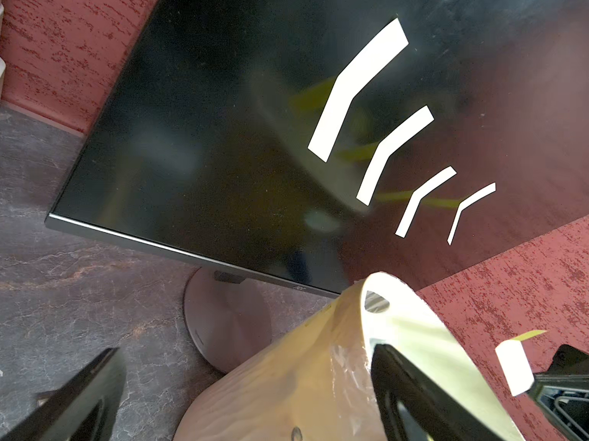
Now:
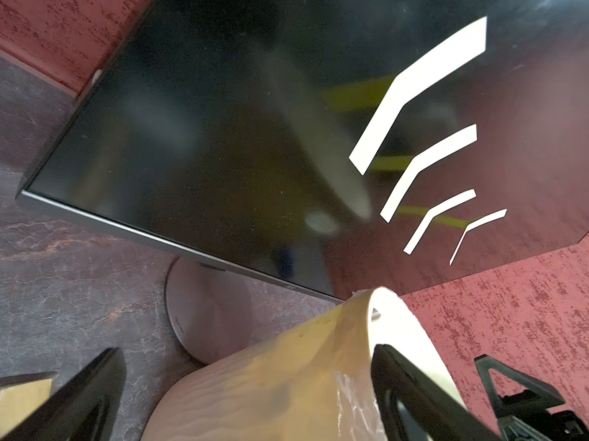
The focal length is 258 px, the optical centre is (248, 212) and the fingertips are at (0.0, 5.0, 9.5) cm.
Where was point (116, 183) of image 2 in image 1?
[129, 202]
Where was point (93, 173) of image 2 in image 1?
[108, 195]
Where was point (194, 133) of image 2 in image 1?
[196, 152]
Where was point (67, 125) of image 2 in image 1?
[79, 154]
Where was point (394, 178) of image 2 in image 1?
[367, 166]
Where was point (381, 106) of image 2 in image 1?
[333, 102]
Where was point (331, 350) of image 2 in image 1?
[330, 330]
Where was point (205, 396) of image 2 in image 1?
[224, 397]
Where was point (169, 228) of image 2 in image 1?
[177, 237]
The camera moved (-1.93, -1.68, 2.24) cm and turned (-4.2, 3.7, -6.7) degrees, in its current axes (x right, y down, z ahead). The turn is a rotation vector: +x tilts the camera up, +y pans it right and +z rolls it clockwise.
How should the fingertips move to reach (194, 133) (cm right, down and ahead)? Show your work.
Same point in image 1: (196, 152)
Lens distortion: small, but non-square pixels can throw off triangulation
Depth by eye ≈ 13.1 cm
Right of the camera ≈ -2.7 cm
Down from the camera ≈ -3.8 cm
From the fingertips = (right, down, depth) − fingertips = (-2.7, -3.8, 13.1) − (0.0, 5.0, 9.5) = (-2.7, -8.8, 3.6) cm
Would the fingertips close on that exact spot? no
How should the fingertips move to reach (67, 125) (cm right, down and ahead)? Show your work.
Same point in image 1: (79, 154)
Lens distortion: small
With the camera's turn undone = (79, 154) rotated by (4.2, -3.7, 6.7) degrees = (60, 109)
Parallax in y = 109 − 125 = -16 px
Pixels from centre = 109 − 212 = -103 px
Depth = (focal length × move down − pixels from centre × move ahead) / parallax = (258 × (-1.68) − (-103) × 2.24) / (-16) = (-433.44 − (-230.72)) / (-16) = -202.72 / (-16) = 12.7 cm
Right of the camera ≈ -9.0 cm
Down from the camera ≈ -4.0 cm
From the fingertips = (right, down, depth) − fingertips = (-9.0, -4.0, 12.7) − (0.0, 5.0, 9.5) = (-9.0, -9.0, 3.2) cm
Would the fingertips close on that exact spot? no
